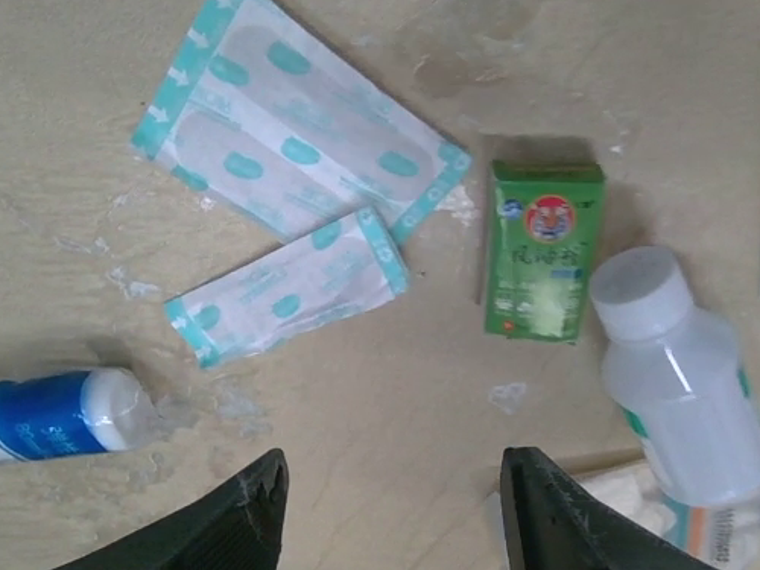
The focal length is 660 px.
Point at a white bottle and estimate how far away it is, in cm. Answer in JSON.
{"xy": [671, 367], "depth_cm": 20.9}
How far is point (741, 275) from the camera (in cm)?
23.6
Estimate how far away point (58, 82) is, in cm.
19.1
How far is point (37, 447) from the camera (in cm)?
23.4
